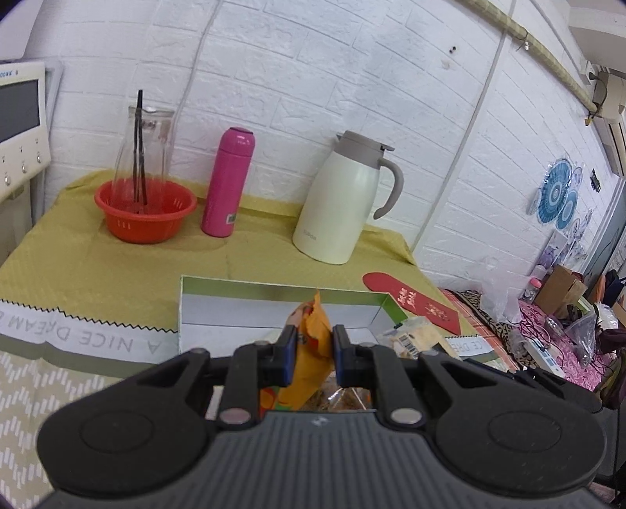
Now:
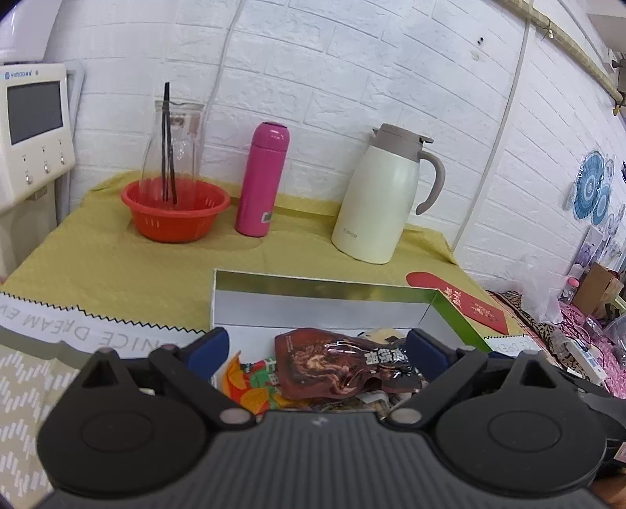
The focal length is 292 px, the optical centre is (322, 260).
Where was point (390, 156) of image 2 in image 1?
[351, 163]
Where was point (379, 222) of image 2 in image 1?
[338, 225]
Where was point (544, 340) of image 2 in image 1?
[501, 339]
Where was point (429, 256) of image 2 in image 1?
[388, 256]
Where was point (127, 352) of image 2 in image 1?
[104, 350]
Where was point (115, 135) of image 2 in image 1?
[89, 134]
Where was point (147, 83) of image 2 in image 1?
[122, 84]
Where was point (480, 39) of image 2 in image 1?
[452, 48]
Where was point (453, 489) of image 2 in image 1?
on the gripper
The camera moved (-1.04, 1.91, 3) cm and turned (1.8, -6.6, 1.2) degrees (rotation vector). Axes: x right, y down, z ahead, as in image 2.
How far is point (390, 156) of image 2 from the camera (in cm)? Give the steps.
Same point in image 1: (351, 163)
Lens distortion: too large to triangulate
Estimated depth ≈ 48.7 cm
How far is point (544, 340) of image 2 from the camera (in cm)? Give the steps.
Same point in image 1: (501, 339)
Lens distortion: too large to triangulate
Estimated depth ≈ 65.3 cm
